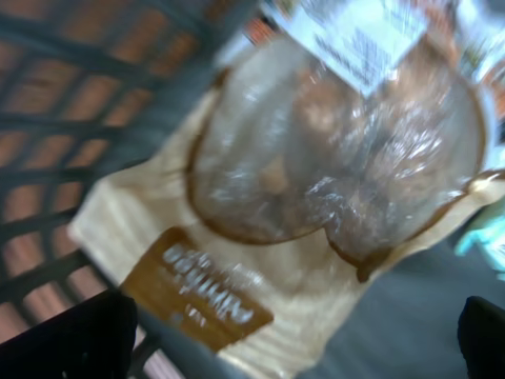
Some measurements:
fingertips to the basket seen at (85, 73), full move in tool frame pls
Give it in m. Answer in JSON. Count right and up and forward as positive. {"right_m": -0.082, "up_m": 0.055, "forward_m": 0.070}
